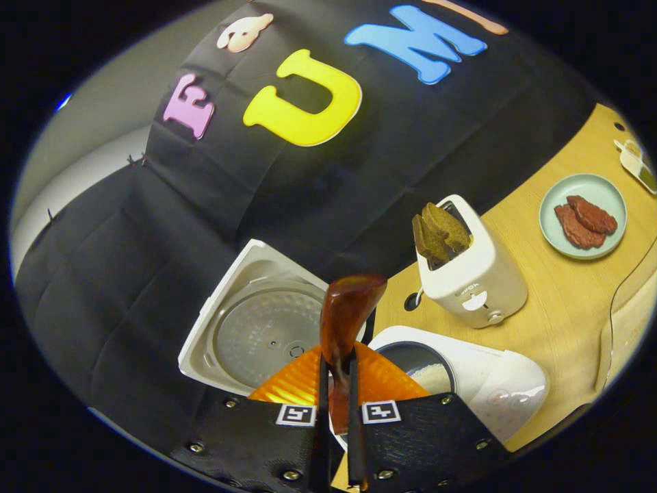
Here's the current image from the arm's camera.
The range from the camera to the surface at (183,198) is 78.7 cm.
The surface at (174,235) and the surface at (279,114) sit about 66.0 cm from each other.
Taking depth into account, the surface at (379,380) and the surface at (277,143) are 66.7 cm apart.
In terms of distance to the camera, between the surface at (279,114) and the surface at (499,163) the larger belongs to the surface at (279,114).
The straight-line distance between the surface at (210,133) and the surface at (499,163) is 90.6 cm.
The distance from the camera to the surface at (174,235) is 75.1 cm.
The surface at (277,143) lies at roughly 57.6 cm from the camera.
